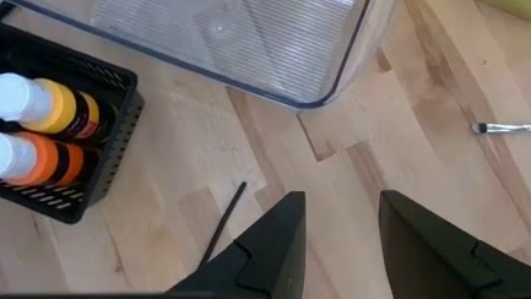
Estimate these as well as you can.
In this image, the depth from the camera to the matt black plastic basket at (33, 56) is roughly 308mm.
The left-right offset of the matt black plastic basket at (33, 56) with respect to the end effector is 229mm to the left.
